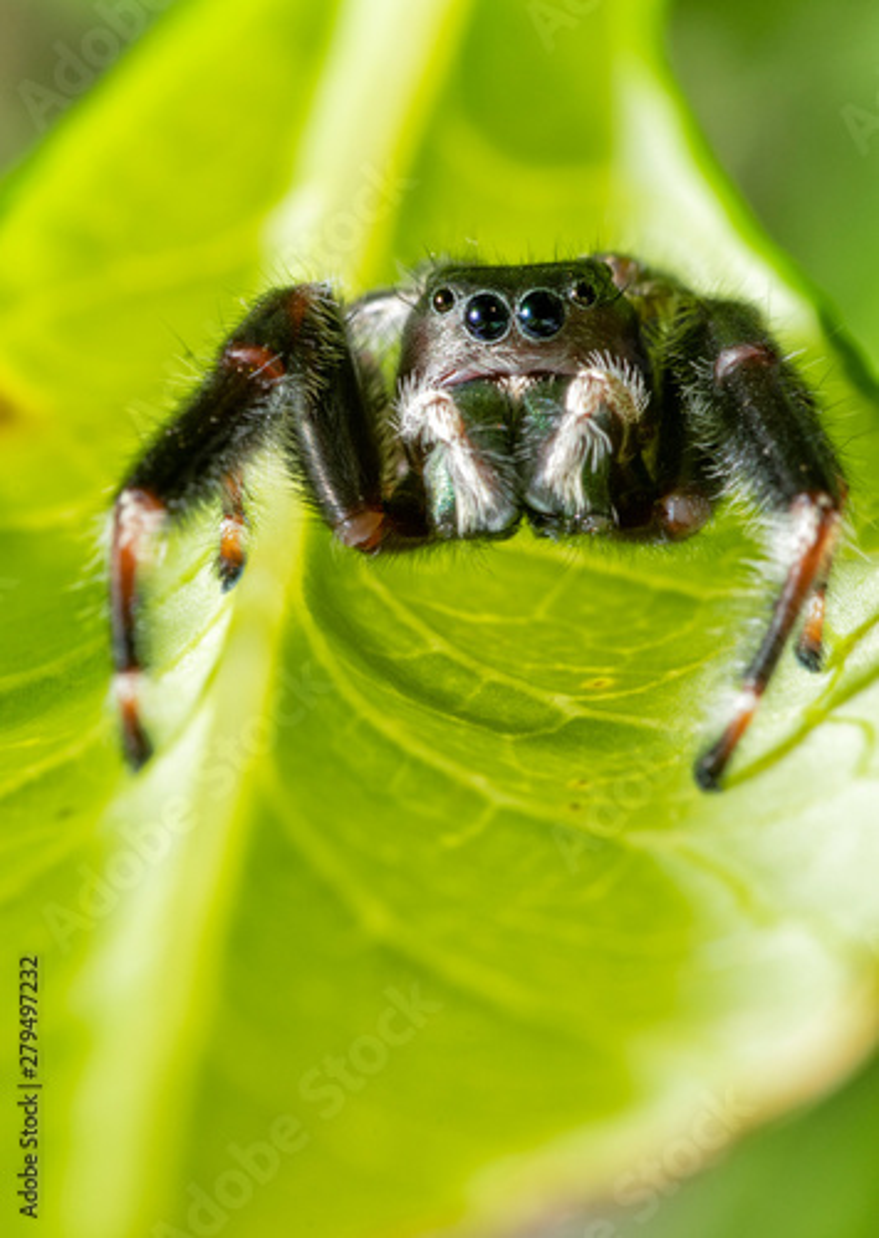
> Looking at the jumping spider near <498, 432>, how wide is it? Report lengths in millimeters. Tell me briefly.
A gripper closing on the jumping spider near <498, 432> needs an opening of about 11 millimeters.
